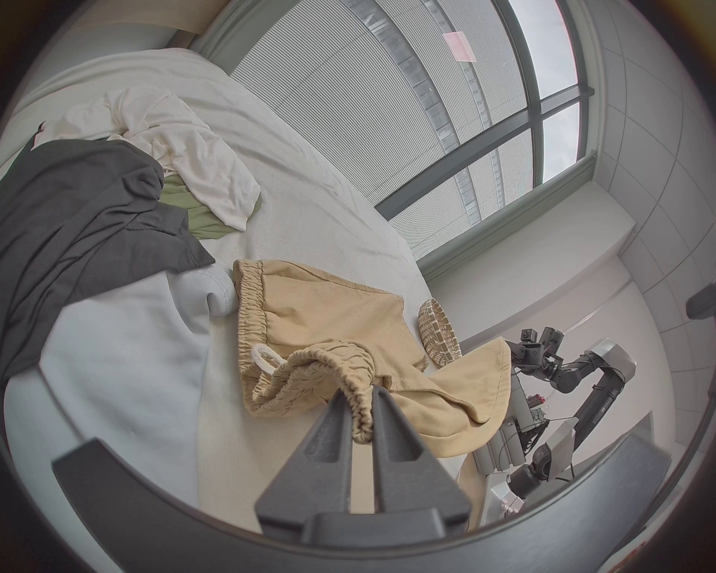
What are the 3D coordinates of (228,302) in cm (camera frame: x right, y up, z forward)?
(-12.7, -1.5, 16.8)

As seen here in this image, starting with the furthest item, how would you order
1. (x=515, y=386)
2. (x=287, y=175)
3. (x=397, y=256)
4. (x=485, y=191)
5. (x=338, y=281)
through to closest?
(x=515, y=386)
(x=485, y=191)
(x=397, y=256)
(x=287, y=175)
(x=338, y=281)

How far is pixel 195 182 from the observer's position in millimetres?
181

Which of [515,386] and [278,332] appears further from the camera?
[515,386]

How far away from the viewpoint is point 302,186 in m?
0.478

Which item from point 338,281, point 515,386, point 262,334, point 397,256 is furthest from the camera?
point 515,386

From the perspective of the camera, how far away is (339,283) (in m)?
0.382

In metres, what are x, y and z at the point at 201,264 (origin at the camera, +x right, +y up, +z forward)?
(-0.146, 0.021, 0.150)

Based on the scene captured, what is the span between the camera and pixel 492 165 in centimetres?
120.9

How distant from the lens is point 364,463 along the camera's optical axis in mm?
204

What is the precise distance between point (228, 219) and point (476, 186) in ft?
5.936

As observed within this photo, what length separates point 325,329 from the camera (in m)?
0.255

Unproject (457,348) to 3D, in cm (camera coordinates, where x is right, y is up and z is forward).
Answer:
(40.3, -24.9, 70.8)

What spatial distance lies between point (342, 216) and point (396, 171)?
968mm

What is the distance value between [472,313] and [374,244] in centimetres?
163.3

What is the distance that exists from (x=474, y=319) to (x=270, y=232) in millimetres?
2076

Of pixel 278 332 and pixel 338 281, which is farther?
pixel 338 281

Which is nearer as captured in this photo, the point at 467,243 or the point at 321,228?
the point at 321,228

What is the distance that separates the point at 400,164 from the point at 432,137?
0.305 metres

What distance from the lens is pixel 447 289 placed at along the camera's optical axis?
2.013 meters

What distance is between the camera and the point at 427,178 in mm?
1272

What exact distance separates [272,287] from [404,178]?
1.462m

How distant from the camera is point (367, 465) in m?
0.204
